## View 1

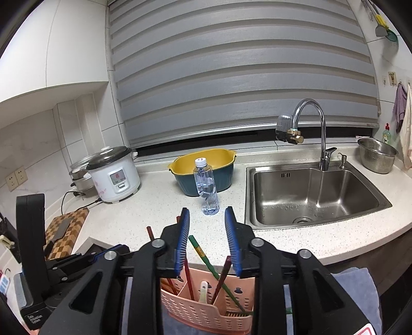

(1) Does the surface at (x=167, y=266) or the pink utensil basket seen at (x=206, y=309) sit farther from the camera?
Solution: the pink utensil basket seen at (x=206, y=309)
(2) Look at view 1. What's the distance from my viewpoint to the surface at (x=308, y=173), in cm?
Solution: 67.1cm
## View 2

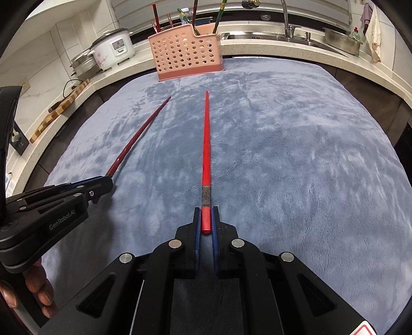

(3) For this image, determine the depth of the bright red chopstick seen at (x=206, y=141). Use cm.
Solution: 17.5cm
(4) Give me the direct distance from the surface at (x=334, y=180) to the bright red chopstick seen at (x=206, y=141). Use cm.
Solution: 14.3cm
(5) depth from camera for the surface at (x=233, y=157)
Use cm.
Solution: 15.9cm
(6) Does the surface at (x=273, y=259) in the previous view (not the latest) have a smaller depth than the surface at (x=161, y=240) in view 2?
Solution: yes
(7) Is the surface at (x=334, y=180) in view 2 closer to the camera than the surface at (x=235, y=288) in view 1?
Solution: yes
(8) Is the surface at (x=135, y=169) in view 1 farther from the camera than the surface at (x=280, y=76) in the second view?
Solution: yes
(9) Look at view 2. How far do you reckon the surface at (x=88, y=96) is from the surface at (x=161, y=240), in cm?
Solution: 74.7cm
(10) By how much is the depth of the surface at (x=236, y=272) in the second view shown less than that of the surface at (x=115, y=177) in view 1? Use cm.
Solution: 56.3cm
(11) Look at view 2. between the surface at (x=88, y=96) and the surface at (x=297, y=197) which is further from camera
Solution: the surface at (x=88, y=96)
